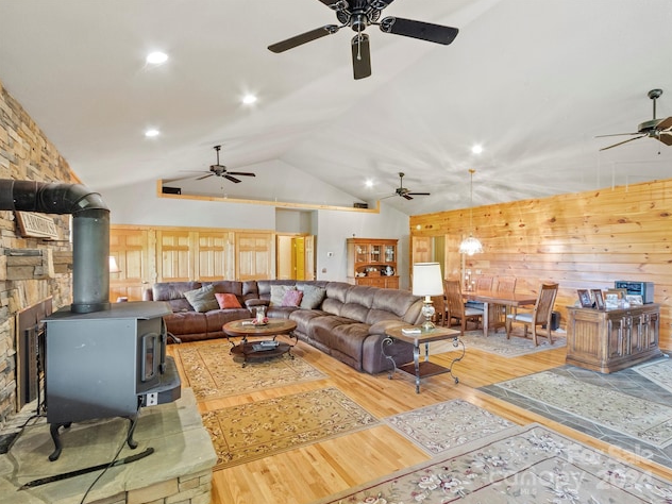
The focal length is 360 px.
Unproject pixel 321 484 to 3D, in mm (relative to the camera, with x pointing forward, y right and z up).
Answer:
(2196, -89, -1427)

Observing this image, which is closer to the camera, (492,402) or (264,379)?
(492,402)

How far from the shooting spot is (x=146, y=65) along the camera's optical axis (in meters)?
2.30

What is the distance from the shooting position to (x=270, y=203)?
8.28 meters

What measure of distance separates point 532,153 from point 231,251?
595 centimetres

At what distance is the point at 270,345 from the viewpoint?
4800 millimetres

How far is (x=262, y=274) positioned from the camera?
8.15 metres

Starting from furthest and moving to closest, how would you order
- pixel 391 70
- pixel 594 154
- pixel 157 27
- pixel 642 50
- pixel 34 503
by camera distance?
1. pixel 594 154
2. pixel 391 70
3. pixel 642 50
4. pixel 157 27
5. pixel 34 503

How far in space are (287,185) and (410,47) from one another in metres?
5.49

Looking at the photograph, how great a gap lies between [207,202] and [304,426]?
5.86 metres

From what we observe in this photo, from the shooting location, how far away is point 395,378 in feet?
13.2

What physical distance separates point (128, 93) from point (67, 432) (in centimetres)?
235

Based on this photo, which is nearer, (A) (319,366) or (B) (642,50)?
(B) (642,50)

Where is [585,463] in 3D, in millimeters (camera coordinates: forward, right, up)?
(2375, 1660, -1405)

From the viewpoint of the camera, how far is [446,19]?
3168 millimetres

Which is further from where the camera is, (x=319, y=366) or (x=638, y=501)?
(x=319, y=366)

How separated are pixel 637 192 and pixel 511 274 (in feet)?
8.32

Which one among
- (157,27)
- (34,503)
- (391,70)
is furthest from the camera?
(391,70)

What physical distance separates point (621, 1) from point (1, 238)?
15.3ft

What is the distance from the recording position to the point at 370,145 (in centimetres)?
648

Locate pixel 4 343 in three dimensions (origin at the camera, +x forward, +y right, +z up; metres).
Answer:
(2.22, -2.05, -0.57)

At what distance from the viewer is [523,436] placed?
8.95 feet

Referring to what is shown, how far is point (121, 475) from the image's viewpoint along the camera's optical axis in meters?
1.84
